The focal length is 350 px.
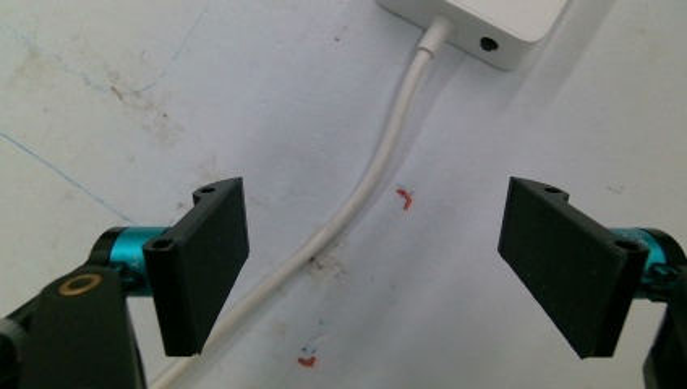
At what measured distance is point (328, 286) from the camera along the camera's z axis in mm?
178

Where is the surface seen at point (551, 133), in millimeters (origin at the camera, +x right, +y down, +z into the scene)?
(106, -30, 175)

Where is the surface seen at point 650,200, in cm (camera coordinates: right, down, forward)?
(14.9, 0.3, 16.8)

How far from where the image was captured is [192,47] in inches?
7.84

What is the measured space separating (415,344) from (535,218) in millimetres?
104

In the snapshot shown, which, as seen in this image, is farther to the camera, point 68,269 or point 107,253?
point 68,269

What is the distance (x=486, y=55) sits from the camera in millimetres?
175

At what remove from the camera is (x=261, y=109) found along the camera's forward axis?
191 millimetres

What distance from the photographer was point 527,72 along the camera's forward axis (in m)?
0.18

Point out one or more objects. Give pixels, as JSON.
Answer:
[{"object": "white cord", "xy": [357, 201]}]

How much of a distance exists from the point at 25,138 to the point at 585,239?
27.3 cm

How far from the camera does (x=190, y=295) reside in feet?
0.24

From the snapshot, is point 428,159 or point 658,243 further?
point 428,159

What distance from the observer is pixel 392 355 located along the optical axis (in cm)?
17.2

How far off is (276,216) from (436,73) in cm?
11.3

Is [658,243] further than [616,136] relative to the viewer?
No

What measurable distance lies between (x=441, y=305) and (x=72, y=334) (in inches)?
6.01

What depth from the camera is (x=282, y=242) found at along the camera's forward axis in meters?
0.18
